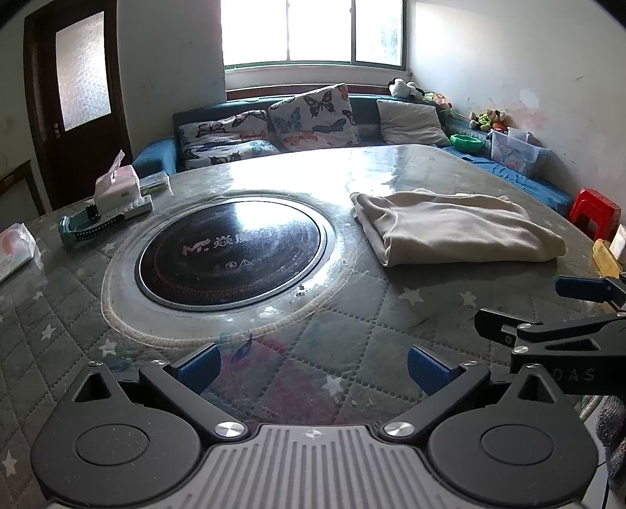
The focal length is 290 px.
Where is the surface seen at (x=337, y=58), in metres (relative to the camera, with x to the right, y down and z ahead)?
(0.232, -2.266, 2.429)

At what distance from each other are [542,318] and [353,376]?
20.8 cm

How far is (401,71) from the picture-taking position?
8.451 feet

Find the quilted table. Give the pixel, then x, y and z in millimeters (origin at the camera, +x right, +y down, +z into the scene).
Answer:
[352, 337], at (29, 49, 224)

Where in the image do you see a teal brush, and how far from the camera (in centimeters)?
[86, 229], 35.0 centimeters

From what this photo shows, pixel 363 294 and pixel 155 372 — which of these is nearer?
pixel 155 372

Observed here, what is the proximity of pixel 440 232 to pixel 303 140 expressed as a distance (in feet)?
5.973

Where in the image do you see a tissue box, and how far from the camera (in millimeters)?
(117, 188), 406 millimeters

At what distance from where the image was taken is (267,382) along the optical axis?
19.2cm

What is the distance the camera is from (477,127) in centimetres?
194.7

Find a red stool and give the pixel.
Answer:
(595, 213)

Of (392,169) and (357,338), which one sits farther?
(392,169)

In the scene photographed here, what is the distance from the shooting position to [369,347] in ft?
0.707

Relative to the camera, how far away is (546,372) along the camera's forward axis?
0.232ft

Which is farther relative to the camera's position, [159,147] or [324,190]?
[159,147]

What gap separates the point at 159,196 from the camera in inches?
18.70

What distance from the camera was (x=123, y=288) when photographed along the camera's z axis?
278 mm

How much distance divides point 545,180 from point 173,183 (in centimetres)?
230.9

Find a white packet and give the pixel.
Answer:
[16, 251]

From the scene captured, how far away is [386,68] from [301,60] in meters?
0.983

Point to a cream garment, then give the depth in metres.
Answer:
(454,225), 0.312 metres

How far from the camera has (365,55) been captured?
247.2 centimetres

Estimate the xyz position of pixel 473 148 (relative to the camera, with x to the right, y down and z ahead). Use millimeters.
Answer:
(1228, -978, 1862)
